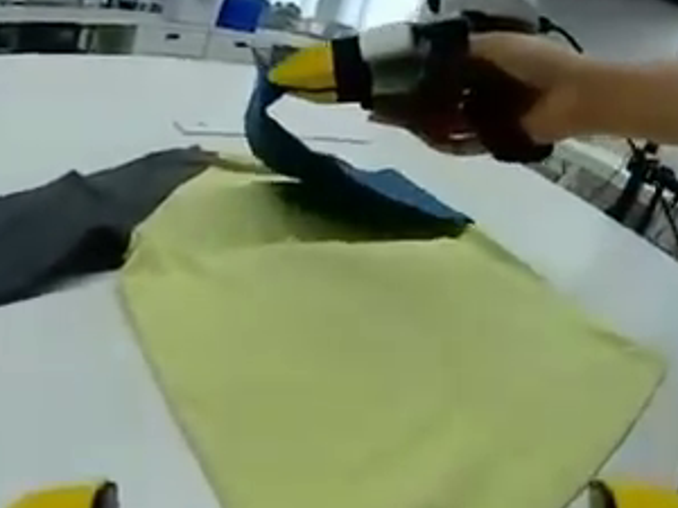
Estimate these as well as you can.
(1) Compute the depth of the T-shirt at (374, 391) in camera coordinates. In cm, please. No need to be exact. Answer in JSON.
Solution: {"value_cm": 24}
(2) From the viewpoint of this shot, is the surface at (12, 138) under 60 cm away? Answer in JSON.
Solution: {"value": true}
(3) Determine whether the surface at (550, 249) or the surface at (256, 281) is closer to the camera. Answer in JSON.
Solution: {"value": "surface at (256, 281)"}
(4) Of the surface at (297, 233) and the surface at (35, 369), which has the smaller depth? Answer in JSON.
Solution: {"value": "surface at (35, 369)"}
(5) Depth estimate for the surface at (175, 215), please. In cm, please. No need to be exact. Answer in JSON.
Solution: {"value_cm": 33}
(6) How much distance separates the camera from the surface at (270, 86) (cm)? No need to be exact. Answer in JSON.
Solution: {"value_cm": 31}
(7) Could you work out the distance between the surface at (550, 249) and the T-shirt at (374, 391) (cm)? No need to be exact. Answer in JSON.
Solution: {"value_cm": 38}
